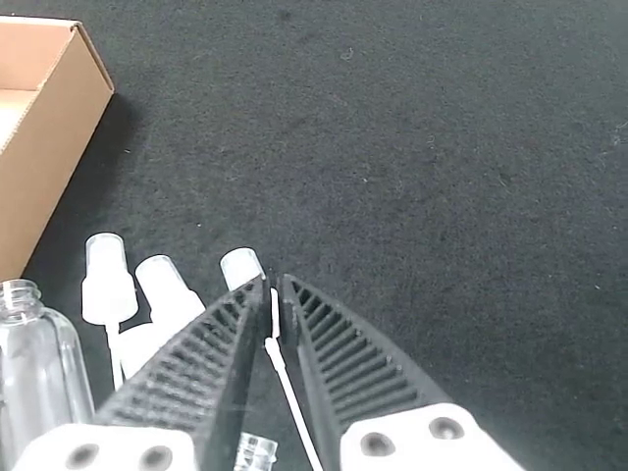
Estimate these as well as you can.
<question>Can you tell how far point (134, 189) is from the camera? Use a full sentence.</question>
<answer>In camera coordinates, point (134, 189) has a depth of 0.251 m.</answer>
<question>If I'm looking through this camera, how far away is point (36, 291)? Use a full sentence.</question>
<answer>The z-distance from the camera to point (36, 291) is 0.197 m.</answer>
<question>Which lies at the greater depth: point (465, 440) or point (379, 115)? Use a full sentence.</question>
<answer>From the camera's viewpoint, the farther of point (465, 440) and point (379, 115) is point (379, 115).</answer>
